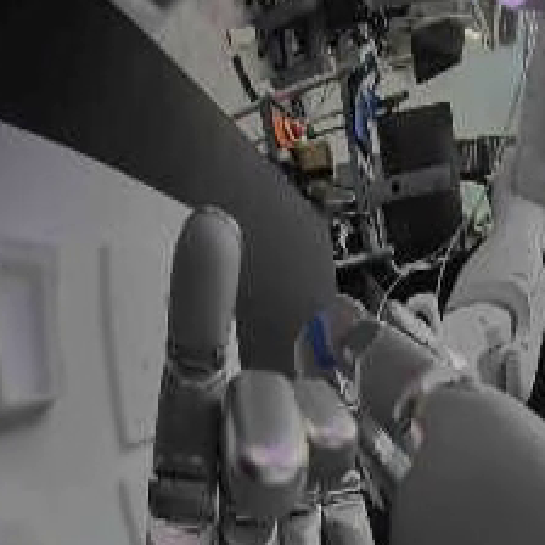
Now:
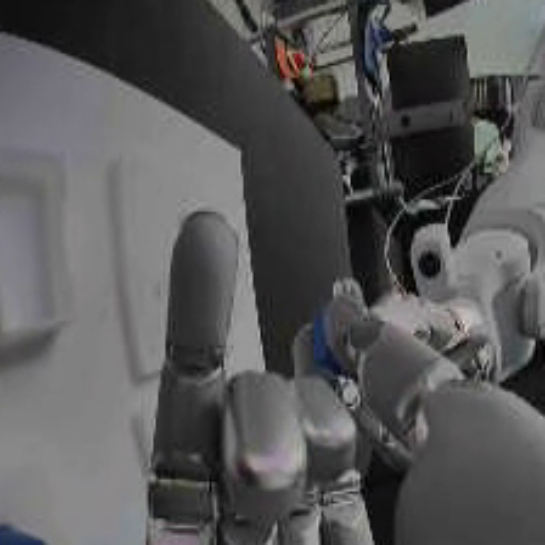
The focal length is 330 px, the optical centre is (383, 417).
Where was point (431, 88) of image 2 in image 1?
[419, 154]
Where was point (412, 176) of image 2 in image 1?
[402, 243]
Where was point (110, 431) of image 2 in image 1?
[99, 495]
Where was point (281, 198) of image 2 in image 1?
[268, 271]
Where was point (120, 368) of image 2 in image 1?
[108, 437]
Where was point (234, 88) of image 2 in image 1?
[222, 168]
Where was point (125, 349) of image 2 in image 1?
[114, 419]
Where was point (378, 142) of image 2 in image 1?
[370, 208]
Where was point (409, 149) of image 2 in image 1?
[400, 215]
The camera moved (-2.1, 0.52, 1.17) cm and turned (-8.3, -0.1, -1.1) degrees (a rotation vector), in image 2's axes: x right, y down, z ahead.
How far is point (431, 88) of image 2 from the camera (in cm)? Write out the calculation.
Same point in image 1: (419, 154)
Lens distortion: too large to triangulate
Estimated depth ≈ 101.2 cm
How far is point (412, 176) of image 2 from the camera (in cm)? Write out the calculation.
Same point in image 1: (402, 243)
Lens distortion: too large to triangulate
Estimated depth ≈ 123.0 cm
